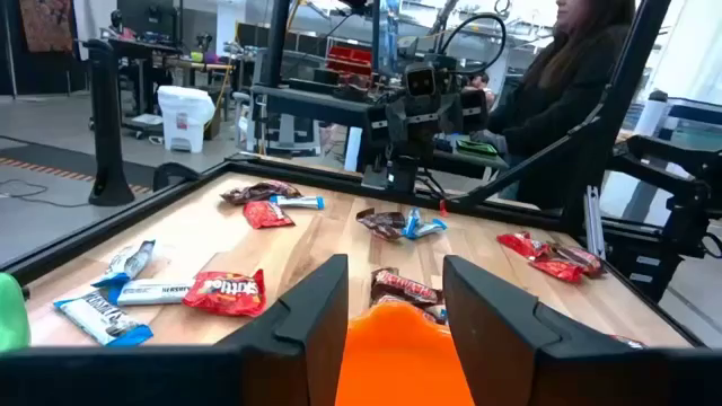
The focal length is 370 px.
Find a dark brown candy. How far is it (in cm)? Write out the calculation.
Position in the image: (269, 187)
Opposite edges: (221, 197), (293, 187)
Size in the image = √((293 - 221)² + (197 - 187)²) = 73 px
Real size ≈ 13.3 cm
Distance = focal length × real size / size in the image = 370 × 13.3 / 73 = 67.4 cm
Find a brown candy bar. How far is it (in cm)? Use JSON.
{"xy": [389, 283], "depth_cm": 41.4}
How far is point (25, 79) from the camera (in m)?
4.16
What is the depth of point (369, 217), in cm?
60.1
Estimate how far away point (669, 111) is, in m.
1.96
